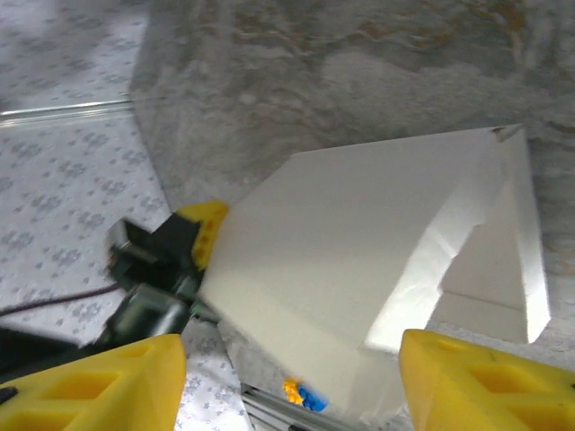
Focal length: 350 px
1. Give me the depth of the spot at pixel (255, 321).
20.3 centimeters
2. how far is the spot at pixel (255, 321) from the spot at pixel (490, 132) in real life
16.2 centimeters
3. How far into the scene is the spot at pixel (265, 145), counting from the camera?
43.3 centimeters
